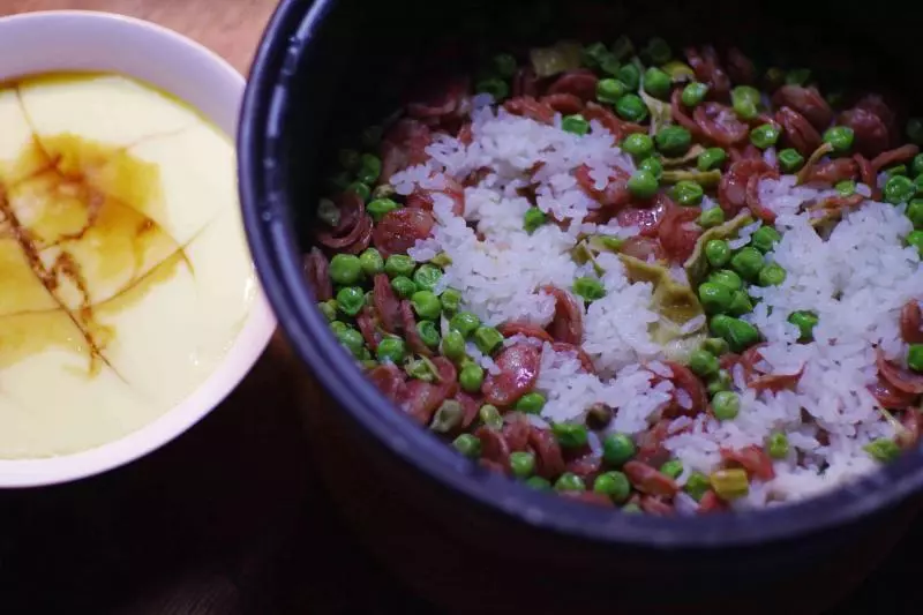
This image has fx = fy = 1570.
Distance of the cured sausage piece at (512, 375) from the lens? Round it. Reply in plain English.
Around 18 inches.

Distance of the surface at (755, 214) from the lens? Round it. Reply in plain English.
Around 19 inches.

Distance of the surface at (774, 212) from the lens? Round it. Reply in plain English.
Around 19 inches.

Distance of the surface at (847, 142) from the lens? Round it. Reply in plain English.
Around 20 inches.

